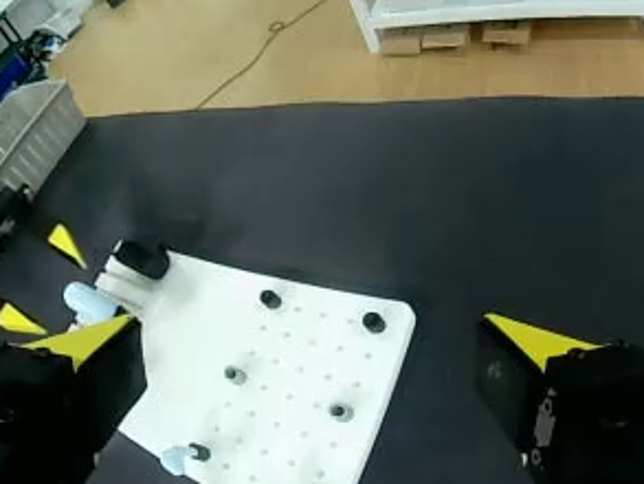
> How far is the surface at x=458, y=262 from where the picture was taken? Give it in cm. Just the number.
30.1
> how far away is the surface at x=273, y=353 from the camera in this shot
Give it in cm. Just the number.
31.0
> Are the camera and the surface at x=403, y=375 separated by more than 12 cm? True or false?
True
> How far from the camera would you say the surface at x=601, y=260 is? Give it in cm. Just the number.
25.8
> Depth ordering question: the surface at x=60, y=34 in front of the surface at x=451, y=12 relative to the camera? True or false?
False
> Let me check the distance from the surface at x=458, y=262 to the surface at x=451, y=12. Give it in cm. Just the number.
143.2
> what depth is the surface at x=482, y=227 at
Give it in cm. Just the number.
30.7
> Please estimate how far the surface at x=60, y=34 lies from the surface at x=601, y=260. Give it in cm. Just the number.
451.6
